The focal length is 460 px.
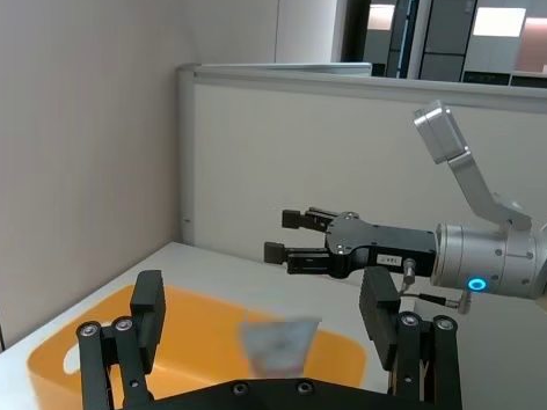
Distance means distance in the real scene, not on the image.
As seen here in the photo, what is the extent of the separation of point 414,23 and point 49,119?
3.219 metres

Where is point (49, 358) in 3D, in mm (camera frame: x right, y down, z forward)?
(-222, 152, 430)

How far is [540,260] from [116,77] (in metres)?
0.633

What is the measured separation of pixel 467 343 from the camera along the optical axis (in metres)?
0.865

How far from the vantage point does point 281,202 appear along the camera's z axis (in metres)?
0.931

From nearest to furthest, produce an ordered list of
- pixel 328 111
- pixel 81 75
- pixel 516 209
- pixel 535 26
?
1. pixel 516 209
2. pixel 81 75
3. pixel 328 111
4. pixel 535 26

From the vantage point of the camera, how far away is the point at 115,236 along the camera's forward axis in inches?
32.07

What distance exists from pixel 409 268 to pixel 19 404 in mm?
469

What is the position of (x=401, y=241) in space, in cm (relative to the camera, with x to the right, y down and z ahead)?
(11.2, 3.3, 40.7)

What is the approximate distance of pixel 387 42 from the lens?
337.9cm

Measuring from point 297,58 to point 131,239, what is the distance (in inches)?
41.70

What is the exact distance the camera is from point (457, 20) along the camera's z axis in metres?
3.242

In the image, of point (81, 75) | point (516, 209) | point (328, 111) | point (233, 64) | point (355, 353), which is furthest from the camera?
point (233, 64)

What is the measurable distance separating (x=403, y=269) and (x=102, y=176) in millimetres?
536

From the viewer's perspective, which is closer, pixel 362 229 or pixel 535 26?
pixel 362 229

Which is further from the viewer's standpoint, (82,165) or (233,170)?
(233,170)

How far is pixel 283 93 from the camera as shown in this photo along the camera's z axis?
0.866 meters

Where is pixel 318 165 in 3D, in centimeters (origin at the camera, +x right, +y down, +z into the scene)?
(8.4, -7.5, 88.4)

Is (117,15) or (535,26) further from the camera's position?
(535,26)

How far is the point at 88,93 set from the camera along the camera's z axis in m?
0.669

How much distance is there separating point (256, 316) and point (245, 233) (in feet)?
1.491

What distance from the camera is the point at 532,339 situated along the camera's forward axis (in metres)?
0.824

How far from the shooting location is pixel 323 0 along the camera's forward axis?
1841 mm
